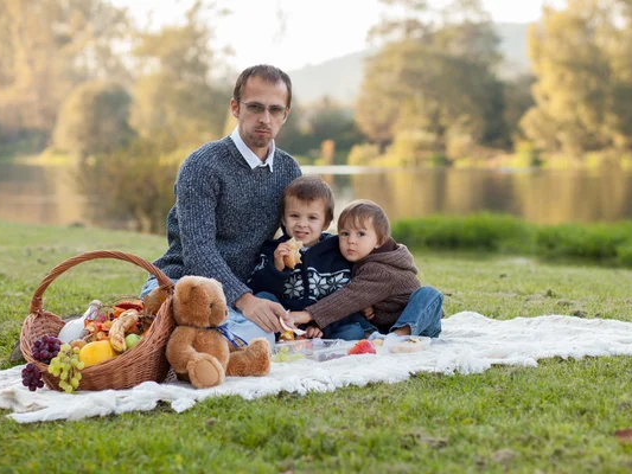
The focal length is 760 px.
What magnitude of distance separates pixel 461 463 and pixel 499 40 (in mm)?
36986

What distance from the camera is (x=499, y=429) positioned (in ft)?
8.93

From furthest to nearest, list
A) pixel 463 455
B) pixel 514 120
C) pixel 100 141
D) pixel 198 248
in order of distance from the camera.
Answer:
1. pixel 514 120
2. pixel 100 141
3. pixel 198 248
4. pixel 463 455

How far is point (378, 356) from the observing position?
385cm

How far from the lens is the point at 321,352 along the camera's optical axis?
3.95 meters

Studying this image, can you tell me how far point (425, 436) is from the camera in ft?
8.72

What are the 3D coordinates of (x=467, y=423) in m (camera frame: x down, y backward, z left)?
(0.69, -2.81, -0.56)

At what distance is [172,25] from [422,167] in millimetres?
13334

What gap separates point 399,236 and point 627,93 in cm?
1705

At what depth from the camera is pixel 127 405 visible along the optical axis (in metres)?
3.08

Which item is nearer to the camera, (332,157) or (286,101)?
(286,101)

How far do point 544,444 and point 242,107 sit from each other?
2332 millimetres

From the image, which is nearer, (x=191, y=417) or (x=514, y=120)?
(x=191, y=417)

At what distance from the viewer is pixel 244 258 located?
13.6ft

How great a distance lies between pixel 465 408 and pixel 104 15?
45.2m

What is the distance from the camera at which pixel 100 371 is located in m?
3.29

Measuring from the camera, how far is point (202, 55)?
94.7 feet

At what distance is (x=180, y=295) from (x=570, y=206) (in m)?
19.9

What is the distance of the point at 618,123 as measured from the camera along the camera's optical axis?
28840mm

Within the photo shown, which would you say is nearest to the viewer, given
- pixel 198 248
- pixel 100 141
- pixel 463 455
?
pixel 463 455

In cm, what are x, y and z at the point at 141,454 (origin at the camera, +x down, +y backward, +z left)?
(74, -257, 59)

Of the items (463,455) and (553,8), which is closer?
(463,455)

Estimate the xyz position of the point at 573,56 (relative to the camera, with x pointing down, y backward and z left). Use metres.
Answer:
(-6.73, -28.33, -9.57)
